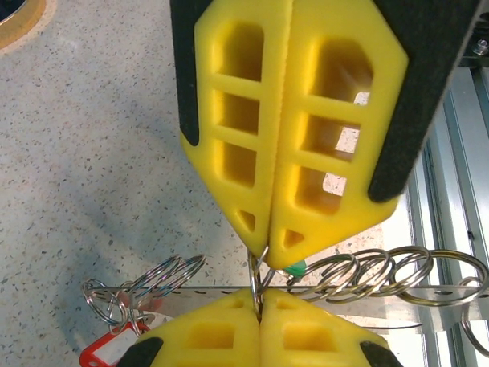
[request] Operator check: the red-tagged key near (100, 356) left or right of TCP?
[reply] left
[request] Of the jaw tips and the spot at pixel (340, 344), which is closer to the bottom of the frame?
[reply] the spot at pixel (340, 344)
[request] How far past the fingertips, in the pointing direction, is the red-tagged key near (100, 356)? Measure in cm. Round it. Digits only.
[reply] 5
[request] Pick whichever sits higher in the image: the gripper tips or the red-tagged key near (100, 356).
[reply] the gripper tips
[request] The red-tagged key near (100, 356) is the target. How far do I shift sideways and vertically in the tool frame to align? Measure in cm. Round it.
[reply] 10 to the left / 10 down
